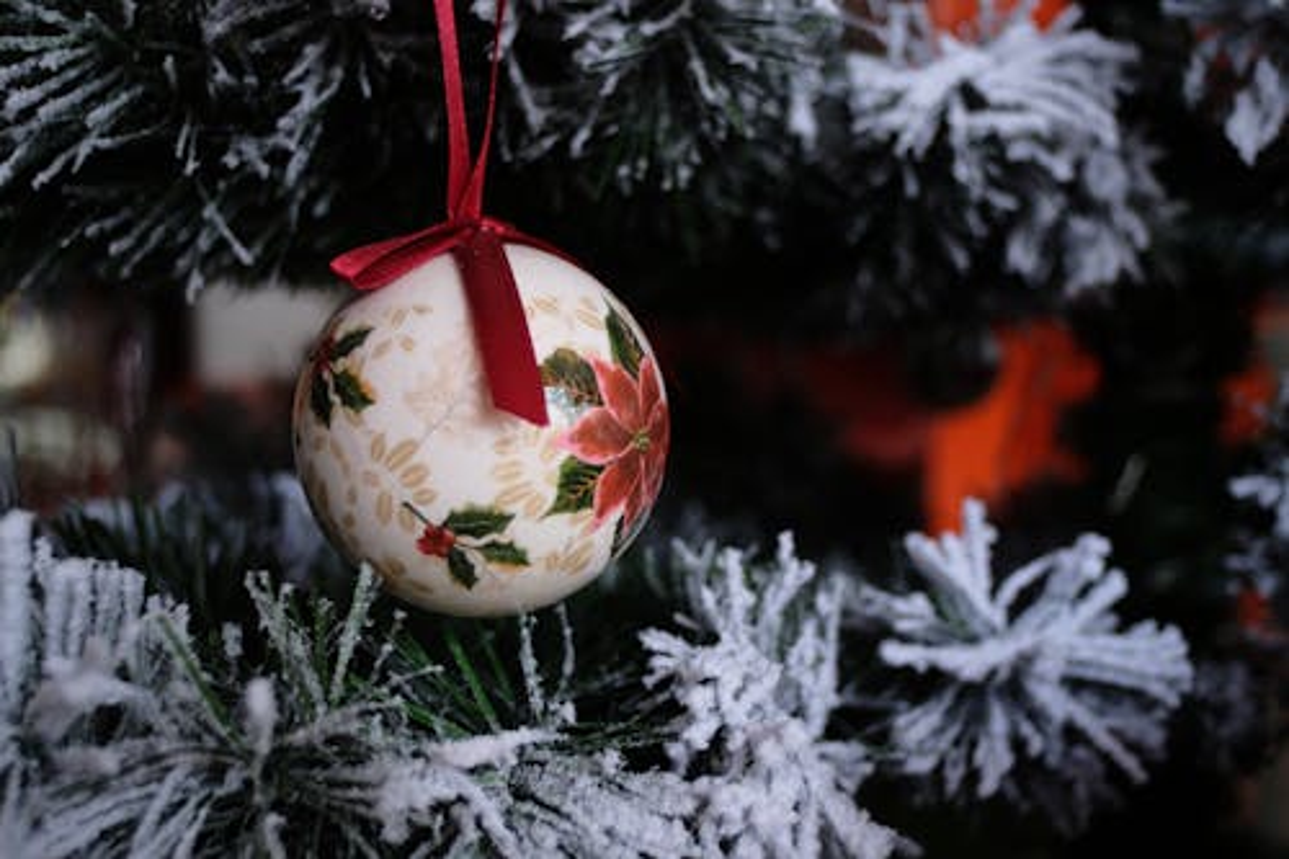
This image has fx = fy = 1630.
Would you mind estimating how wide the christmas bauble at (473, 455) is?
7.5 cm
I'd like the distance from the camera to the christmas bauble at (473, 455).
32.2 cm
